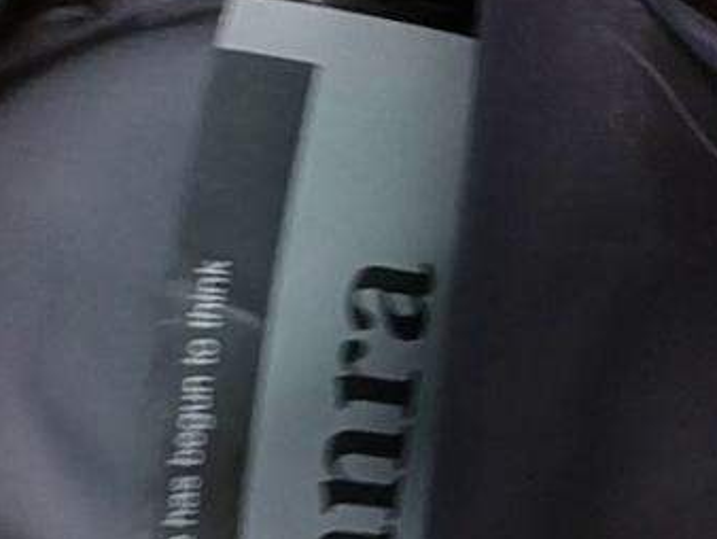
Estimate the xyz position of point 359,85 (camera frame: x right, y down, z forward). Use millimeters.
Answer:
(0, -31, 122)

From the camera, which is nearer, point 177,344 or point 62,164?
point 177,344

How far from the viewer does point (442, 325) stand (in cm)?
12.2

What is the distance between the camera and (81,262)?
144 mm

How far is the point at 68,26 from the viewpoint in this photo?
14.9 centimetres

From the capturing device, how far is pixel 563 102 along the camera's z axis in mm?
121

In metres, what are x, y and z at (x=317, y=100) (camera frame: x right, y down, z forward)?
(-0.007, -0.028, 0.122)

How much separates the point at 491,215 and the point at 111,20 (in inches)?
3.69

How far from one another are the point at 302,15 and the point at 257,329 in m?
0.054

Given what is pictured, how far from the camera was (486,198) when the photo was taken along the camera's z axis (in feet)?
0.402

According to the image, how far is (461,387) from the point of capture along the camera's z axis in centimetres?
12.1

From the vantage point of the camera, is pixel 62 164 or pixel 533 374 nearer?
pixel 533 374

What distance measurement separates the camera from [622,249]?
0.398 feet

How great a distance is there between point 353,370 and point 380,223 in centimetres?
2.5

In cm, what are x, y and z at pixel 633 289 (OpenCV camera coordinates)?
(4.8, 0.3, 12.1)

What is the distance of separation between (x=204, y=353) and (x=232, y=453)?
17 mm

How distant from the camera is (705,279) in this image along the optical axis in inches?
4.78

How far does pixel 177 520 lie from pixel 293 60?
0.080 meters

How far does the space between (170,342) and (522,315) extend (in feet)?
0.193

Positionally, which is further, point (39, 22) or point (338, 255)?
point (39, 22)

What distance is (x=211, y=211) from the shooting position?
0.393ft
